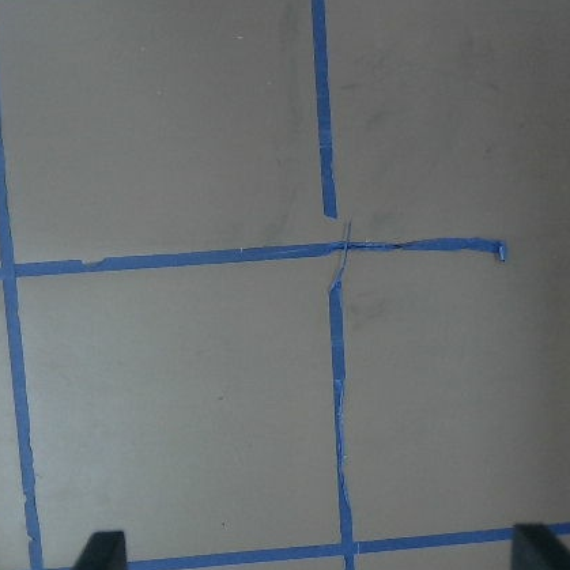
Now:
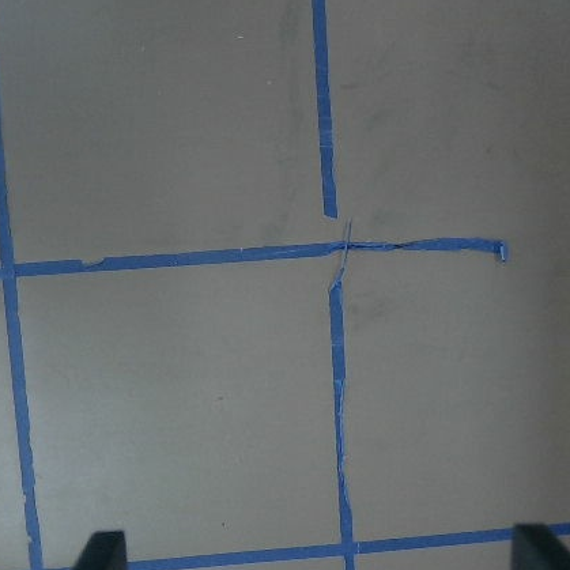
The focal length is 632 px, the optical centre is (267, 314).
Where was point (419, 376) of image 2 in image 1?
[419, 376]
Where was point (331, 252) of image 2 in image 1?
[331, 252]
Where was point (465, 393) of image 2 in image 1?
[465, 393]
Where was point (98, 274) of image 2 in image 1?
[98, 274]
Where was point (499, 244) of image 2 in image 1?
[499, 244]
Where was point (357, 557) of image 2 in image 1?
[356, 557]
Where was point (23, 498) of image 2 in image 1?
[23, 498]
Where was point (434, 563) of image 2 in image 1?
[434, 563]
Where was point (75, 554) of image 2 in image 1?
[75, 554]
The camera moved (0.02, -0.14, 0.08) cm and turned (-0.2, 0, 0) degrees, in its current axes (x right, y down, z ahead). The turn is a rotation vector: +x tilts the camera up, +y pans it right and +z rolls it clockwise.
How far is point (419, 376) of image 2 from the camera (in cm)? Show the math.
Match in image 1: (419, 376)
Lens distortion: small
With the camera's turn undone = (419, 376) rotated by (0.2, 0, 0) degrees = (419, 374)
Shift in y = 374 − 376 = -2 px, too small to triangulate
Estimated depth ≈ 49.9 cm
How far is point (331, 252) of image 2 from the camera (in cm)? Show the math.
Match in image 1: (331, 252)
Lens distortion: small
With the camera's turn undone = (331, 252) rotated by (0.2, 0, 0) degrees = (331, 250)
Shift in y = 250 − 252 = -2 px, too small to triangulate
Estimated depth ≈ 48.5 cm
